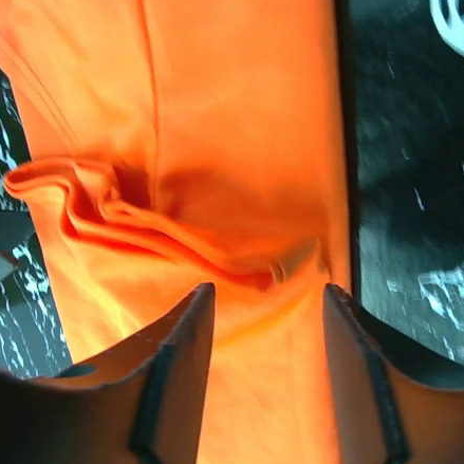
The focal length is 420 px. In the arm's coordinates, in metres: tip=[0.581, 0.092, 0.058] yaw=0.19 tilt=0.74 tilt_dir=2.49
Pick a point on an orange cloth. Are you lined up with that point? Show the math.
Orange cloth: at (178, 100)
Spot straight below the gripper: (295, 270)
Error right in the picture: about -0.063 m
Error up in the picture: about 0.065 m
Picture right, in the arm's axes = (cos(yaw), sin(yaw)) = (cos(0.19), sin(0.19)) = (0.982, 0.189)
Picture up, in the arm's axes = (-sin(yaw), cos(yaw)) = (-0.189, 0.982)
Move = error right * picture right + error up * picture up = -0.063 * (0.982, 0.189) + 0.065 * (-0.189, 0.982) = (-0.074, 0.052) m
Goal = tip + move = (0.581, 0.092) + (-0.074, 0.052) = (0.507, 0.144) m
Distance to move = sqrt((-0.074)^2 + 0.052^2) = 0.090 m
Lined up (within 0.02 m)? 0.090 >= 0.02, so no
